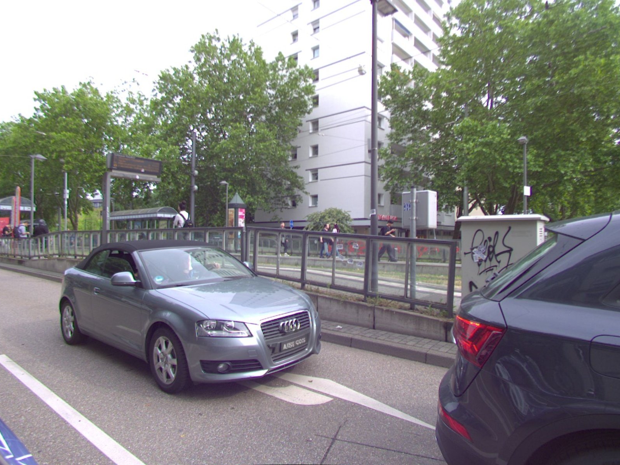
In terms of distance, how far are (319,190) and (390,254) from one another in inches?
1098

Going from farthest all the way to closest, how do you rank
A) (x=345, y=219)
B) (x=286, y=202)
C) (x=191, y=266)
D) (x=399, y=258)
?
1. (x=286, y=202)
2. (x=345, y=219)
3. (x=399, y=258)
4. (x=191, y=266)

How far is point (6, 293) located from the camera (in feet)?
32.9

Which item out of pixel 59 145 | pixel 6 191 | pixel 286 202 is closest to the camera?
pixel 59 145

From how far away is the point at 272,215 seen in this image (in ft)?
157

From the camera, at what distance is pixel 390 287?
6509 millimetres

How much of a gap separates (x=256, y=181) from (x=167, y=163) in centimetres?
829

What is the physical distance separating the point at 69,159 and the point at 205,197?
15055 mm

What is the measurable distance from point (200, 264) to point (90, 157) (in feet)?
141

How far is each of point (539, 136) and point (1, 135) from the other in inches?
2427

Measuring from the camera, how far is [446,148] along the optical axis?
33.6m

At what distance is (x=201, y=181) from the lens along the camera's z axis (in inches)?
1649

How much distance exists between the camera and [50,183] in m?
50.8

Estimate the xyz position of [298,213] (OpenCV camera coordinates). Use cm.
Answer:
(-138, -211, 4507)

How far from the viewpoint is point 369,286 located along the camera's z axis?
6.64m

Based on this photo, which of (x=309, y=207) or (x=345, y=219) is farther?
(x=309, y=207)

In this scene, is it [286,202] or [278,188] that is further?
[286,202]

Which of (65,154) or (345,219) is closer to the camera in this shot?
(345,219)

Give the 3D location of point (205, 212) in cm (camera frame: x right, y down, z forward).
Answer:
(-1338, -246, 4900)

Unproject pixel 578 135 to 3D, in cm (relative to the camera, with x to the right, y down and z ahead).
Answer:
(1702, -600, 2500)

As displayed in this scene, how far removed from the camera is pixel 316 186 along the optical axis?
43.3 metres

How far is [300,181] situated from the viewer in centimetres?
4493

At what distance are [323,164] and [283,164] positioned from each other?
19.9ft
